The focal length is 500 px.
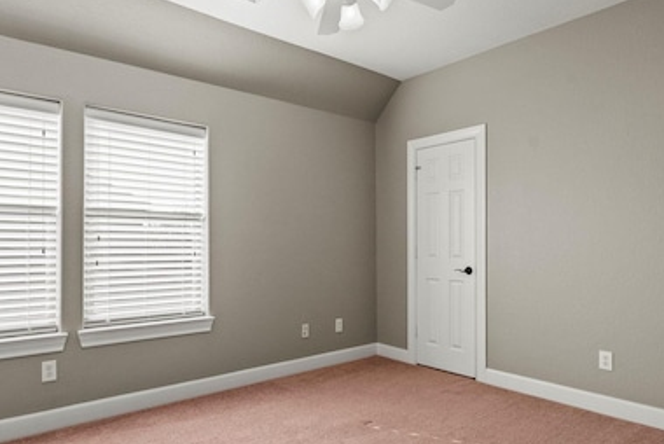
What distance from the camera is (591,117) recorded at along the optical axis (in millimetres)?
3683

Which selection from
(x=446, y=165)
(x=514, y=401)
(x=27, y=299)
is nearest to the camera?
(x=27, y=299)

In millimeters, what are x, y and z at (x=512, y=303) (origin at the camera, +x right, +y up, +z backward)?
(1437, -657, -4074)

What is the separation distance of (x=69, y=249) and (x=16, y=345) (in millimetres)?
667

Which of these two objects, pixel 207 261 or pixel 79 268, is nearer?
pixel 79 268

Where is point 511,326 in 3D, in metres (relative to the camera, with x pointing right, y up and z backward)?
(1.43, -0.84, -4.08)

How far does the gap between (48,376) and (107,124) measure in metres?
1.72

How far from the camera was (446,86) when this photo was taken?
15.1 feet

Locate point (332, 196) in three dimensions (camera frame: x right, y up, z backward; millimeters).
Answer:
(1, 234, -4851)

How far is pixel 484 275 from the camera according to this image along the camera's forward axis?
14.0ft

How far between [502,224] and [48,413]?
357cm

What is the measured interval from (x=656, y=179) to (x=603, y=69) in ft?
2.79

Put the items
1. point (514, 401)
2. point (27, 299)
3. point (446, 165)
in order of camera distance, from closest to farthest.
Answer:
point (27, 299)
point (514, 401)
point (446, 165)

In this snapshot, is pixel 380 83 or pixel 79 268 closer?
pixel 79 268

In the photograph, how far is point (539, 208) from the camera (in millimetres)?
3951

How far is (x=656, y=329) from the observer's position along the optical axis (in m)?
3.32

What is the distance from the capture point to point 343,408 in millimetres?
3587

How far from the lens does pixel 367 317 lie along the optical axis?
5.13m

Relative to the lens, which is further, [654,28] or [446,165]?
[446,165]

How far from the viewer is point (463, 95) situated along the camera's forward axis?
4.47m

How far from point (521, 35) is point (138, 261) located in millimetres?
3367

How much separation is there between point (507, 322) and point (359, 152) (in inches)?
84.1

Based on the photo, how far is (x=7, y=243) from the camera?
3.01m
